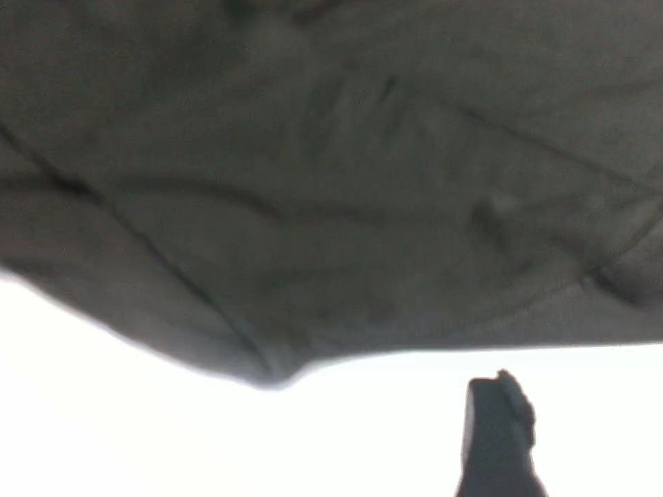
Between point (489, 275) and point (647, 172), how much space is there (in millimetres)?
107

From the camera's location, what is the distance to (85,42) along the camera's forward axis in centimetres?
36.5

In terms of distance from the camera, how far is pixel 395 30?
0.36 m

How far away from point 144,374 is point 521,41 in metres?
0.28

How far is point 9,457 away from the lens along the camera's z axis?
1.025ft

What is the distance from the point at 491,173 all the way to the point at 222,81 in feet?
0.52

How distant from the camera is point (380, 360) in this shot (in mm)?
314

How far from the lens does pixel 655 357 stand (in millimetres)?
304

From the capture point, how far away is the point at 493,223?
1.084 feet

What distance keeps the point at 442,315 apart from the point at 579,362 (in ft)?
0.23

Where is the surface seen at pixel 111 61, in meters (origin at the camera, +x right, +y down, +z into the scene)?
(-0.123, -0.105, 0.360)

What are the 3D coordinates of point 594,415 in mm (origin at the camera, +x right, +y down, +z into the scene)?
(126, 80, 297)

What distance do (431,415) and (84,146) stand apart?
23.8 cm

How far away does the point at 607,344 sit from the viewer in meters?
0.31

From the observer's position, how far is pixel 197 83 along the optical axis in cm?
35.4

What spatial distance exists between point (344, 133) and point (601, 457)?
0.20m

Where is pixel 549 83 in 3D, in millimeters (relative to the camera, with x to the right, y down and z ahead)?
(127, -96, 362)

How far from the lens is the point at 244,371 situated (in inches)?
12.49
